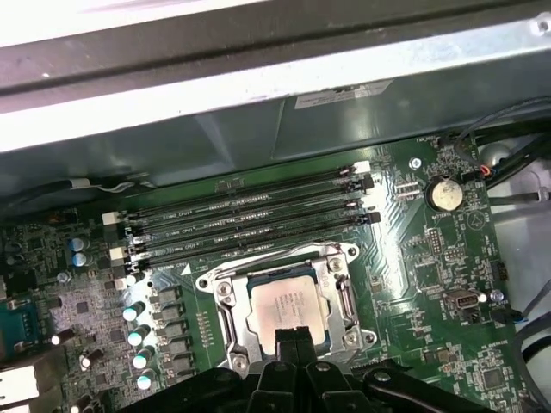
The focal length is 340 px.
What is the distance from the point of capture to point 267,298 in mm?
204

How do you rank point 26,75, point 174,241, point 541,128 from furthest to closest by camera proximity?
1. point 541,128
2. point 174,241
3. point 26,75

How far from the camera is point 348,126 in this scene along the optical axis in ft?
0.502

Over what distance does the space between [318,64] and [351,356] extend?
192mm

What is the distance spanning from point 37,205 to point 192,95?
0.159 metres

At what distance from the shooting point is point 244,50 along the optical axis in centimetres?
6.4

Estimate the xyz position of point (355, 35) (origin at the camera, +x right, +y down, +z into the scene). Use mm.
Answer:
(16, -34, 66)

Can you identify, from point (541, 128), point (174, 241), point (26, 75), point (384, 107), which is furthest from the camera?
point (541, 128)

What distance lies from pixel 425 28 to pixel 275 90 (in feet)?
0.106

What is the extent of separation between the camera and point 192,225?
8.24 inches

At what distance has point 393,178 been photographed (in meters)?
0.218

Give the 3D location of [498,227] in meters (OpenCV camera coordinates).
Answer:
(0.156, 0.012, 0.236)

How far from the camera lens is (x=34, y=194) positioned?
14.9 centimetres

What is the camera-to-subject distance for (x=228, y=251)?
0.210 meters

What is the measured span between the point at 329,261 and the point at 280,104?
0.125 meters

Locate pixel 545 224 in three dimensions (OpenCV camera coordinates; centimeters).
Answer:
(19.0, 1.0, 23.7)

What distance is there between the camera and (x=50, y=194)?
6.35 inches

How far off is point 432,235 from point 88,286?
0.713 ft

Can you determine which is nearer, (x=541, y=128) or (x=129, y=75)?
(x=129, y=75)

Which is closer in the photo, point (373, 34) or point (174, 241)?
point (373, 34)

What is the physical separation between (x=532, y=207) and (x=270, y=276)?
0.625 feet

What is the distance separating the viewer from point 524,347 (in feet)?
0.751
